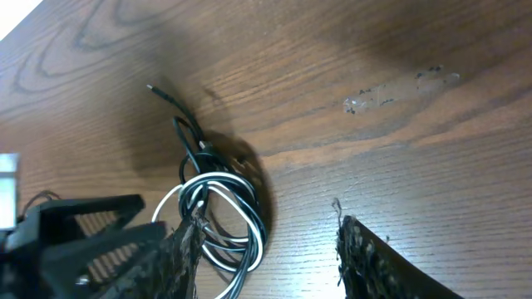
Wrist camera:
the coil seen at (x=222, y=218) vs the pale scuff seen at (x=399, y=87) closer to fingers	The pale scuff
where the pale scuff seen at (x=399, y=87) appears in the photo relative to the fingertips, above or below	Above
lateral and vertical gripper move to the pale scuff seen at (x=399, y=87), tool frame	Right by 0.104 m, up by 0.028 m
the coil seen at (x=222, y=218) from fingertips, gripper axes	Left by 0.045 m, down by 0.115 m, forward by 0.158 m
